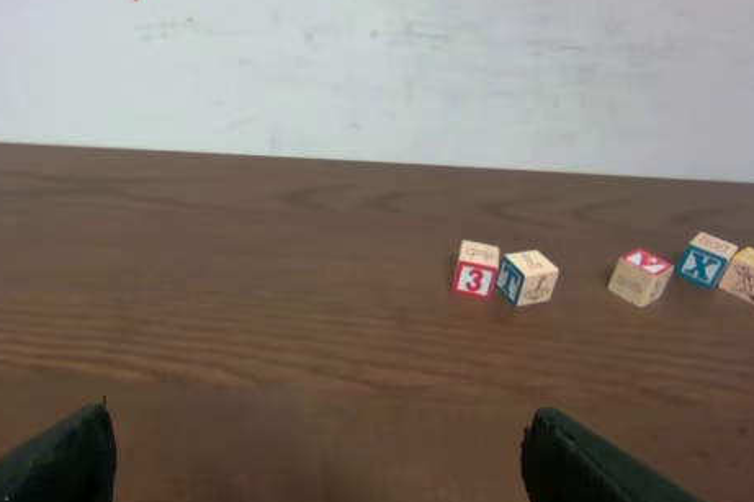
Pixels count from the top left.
Question: Robot, is the numeral block @ 641,272 under 80 cm from your finger tips?
(A) No
(B) Yes
Answer: B

